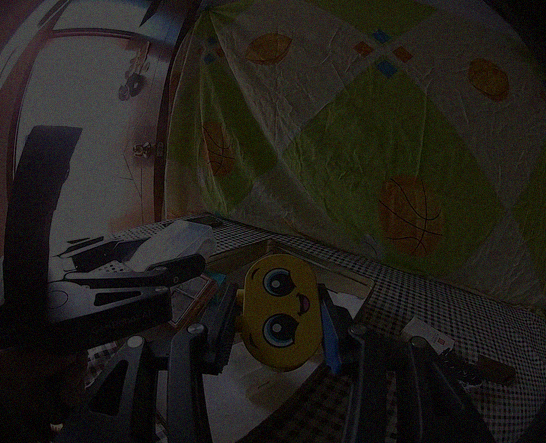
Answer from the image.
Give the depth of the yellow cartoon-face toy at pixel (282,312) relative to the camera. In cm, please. The z-distance from the camera to the yellow cartoon-face toy at pixel (282,312) is 9.4 centimetres.
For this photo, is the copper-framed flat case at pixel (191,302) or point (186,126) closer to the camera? Between the copper-framed flat case at pixel (191,302) and point (186,126), the one that comes first in depth is the copper-framed flat case at pixel (191,302).
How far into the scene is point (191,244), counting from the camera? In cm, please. Point (191,244) lies at roughly 16.2 centimetres from the camera.
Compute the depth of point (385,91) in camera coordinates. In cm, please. Looking through the camera, point (385,91) is about 30.4 centimetres away.
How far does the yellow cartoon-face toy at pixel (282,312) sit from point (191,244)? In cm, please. The actual distance between point (191,244) and the yellow cartoon-face toy at pixel (282,312) is close to 10.3 centimetres.
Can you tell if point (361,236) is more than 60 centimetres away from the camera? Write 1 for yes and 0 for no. 0
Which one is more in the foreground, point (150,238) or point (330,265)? In the comparison between point (150,238) and point (330,265), the closer to the camera is point (150,238).
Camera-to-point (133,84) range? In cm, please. Along the camera's viewing axis, point (133,84) is 63.2 centimetres out.
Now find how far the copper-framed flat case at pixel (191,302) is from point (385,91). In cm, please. The straight-line distance between point (385,91) and the copper-framed flat case at pixel (191,302) is 48.2 centimetres.
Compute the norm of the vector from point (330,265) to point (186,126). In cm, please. The Euclidean distance from point (330,265) to point (186,126) measures 60.6 centimetres.
